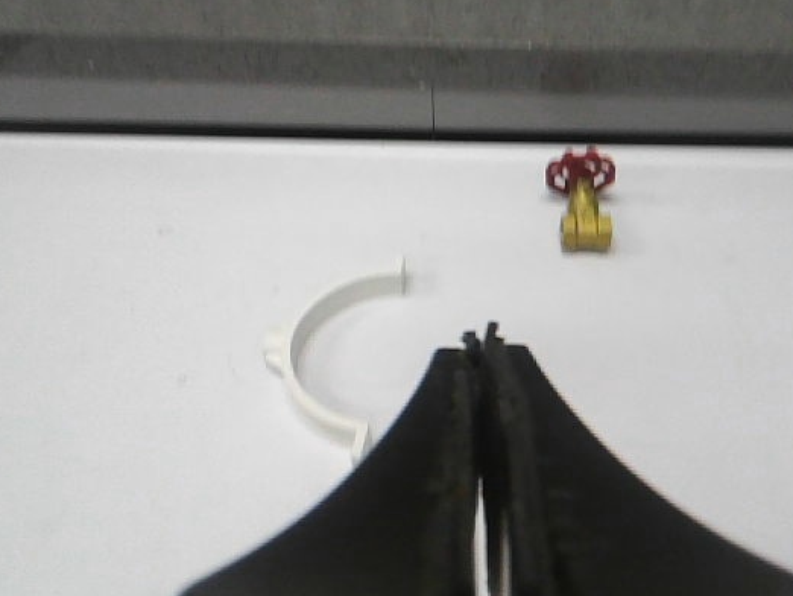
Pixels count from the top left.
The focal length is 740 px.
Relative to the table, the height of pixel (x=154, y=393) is 0 mm.
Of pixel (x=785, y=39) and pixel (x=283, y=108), pixel (x=283, y=108) is lower.
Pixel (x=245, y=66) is 67 mm above the table.
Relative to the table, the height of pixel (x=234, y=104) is 28 mm.
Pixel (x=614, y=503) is 292 mm above the table.
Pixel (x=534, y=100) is 38 mm above the table.
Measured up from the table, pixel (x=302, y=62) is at 72 mm.
